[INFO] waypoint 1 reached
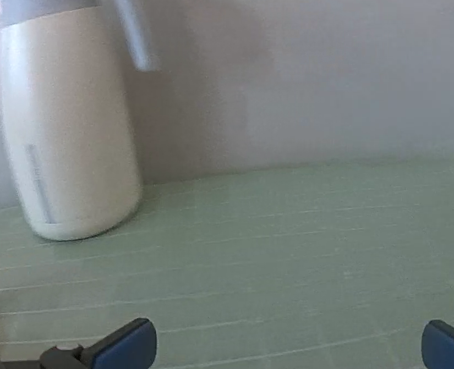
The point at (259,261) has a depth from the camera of 0.326 m.
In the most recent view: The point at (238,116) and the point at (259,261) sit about 0.209 m from each other.
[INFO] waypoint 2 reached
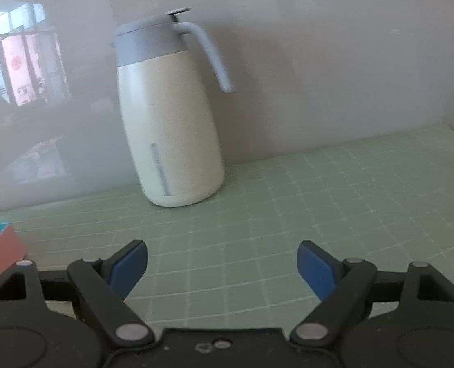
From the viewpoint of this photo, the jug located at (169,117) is 0.387 m away.
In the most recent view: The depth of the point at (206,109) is 0.419 m.
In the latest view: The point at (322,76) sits 0.491 m from the camera.
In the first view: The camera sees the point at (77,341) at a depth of 0.261 m.
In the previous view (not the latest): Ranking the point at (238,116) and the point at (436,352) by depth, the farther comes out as the point at (238,116).
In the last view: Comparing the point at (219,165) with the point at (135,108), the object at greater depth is the point at (219,165).
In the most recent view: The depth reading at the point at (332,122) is 0.525 m.
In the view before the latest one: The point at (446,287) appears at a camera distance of 0.265 m.
